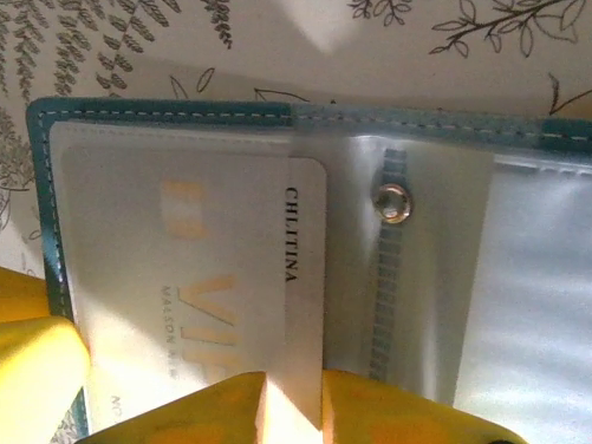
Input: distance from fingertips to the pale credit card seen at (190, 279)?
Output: ~3.1 cm
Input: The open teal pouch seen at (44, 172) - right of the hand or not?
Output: No
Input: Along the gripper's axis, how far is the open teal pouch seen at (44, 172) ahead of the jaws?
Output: ~2.3 cm
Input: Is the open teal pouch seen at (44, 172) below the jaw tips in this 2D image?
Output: No
